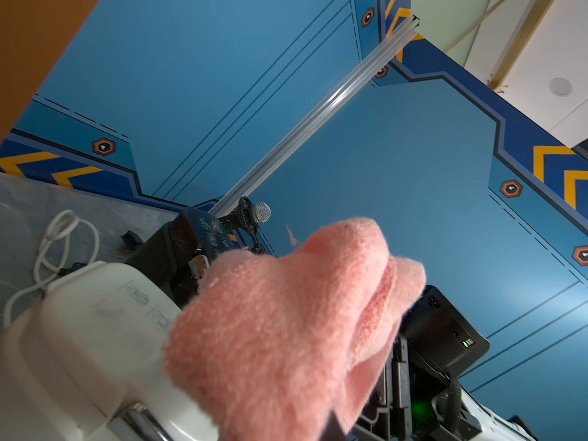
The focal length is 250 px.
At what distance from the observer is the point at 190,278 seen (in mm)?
364

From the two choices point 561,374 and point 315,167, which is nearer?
point 561,374

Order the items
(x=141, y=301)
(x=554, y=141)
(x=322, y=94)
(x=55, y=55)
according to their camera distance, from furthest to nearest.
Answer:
1. (x=322, y=94)
2. (x=554, y=141)
3. (x=55, y=55)
4. (x=141, y=301)

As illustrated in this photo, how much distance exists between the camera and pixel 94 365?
0.177 meters

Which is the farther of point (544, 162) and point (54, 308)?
point (544, 162)

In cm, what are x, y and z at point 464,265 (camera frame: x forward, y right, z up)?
(65.5, 44.0, -10.9)

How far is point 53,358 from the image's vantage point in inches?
7.04

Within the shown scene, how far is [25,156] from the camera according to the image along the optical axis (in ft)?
1.481

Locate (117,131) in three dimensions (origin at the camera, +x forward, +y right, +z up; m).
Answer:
(0.519, -0.384, 0.181)

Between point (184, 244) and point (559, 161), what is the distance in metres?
0.848

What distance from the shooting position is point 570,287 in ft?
1.886

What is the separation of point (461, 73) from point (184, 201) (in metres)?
0.915

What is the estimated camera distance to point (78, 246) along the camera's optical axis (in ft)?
1.512

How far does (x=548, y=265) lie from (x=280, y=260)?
2.577ft

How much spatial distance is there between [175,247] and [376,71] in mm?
795

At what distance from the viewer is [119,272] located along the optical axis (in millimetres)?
240

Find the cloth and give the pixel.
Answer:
(284, 324)

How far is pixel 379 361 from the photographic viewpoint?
95 mm
